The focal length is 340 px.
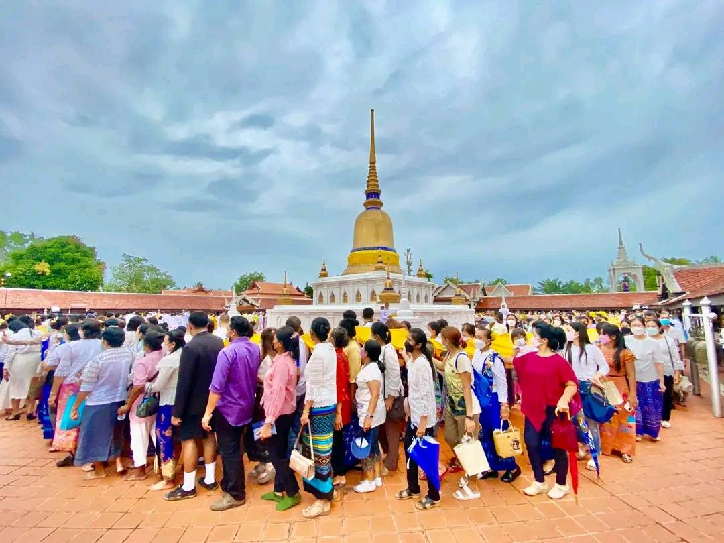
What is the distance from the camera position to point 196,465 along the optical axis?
13.6ft

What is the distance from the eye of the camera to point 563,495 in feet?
12.4

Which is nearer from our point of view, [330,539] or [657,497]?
[330,539]

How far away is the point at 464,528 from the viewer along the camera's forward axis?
329 centimetres

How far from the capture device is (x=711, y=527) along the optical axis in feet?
10.7

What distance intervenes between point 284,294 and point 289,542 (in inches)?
1327

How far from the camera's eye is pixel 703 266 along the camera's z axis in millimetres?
16797

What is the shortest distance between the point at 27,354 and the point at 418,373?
7765 millimetres

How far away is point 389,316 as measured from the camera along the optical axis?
38.9ft

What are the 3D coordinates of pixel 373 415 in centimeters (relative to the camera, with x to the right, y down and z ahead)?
(13, 163, 385)

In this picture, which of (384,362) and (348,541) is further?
(384,362)

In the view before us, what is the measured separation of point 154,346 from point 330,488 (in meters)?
2.82

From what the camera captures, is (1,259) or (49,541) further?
(1,259)

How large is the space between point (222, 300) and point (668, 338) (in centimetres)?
3168

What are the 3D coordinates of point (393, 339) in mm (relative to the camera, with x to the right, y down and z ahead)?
(592, 1265, 6332)

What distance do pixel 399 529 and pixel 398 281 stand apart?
19.7m

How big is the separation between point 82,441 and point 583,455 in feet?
22.1

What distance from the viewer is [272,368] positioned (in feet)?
11.8

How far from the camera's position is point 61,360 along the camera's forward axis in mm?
4766

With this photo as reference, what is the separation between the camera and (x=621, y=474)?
170 inches

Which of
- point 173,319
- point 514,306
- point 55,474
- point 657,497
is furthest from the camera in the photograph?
point 514,306

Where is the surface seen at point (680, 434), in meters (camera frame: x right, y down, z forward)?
(5.35, 2.74, 5.71)

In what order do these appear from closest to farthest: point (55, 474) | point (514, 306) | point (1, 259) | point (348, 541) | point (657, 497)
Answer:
point (348, 541) < point (657, 497) < point (55, 474) < point (514, 306) < point (1, 259)
